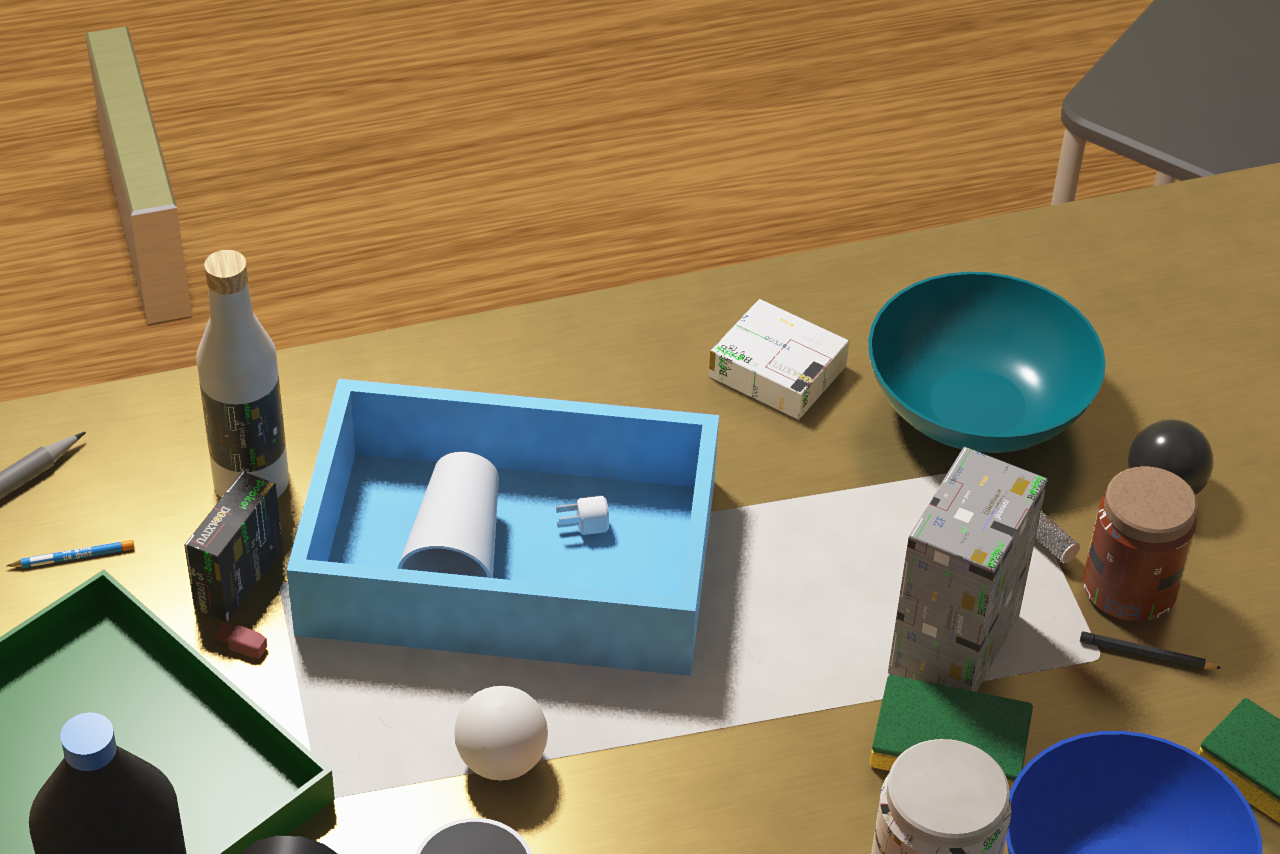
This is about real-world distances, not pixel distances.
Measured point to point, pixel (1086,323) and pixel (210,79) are 2.08 m apart.
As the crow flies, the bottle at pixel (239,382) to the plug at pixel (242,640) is 0.19 m.
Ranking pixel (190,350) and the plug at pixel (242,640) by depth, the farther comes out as pixel (190,350).
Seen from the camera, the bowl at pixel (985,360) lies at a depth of 2.15 m.
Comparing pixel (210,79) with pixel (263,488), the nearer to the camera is pixel (263,488).
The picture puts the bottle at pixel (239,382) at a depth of 1.92 m.
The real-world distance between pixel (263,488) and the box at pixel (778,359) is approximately 0.45 m.
